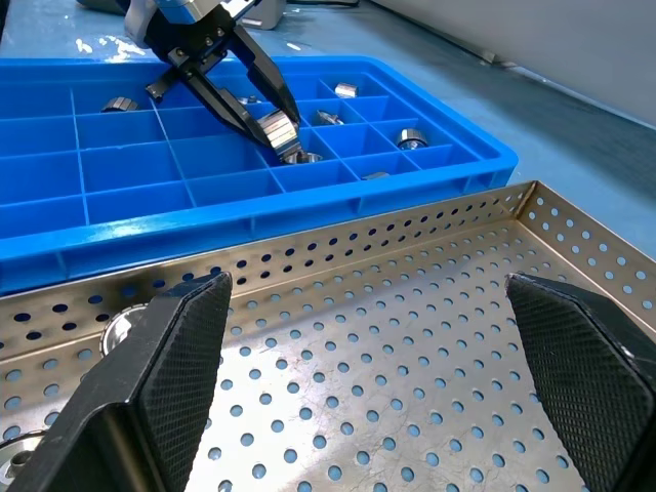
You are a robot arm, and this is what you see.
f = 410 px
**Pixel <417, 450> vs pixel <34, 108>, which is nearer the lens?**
pixel <417, 450>

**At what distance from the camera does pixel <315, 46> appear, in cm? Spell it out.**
sixty-six centimetres

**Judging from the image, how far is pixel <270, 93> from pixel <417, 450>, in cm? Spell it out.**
twenty-six centimetres

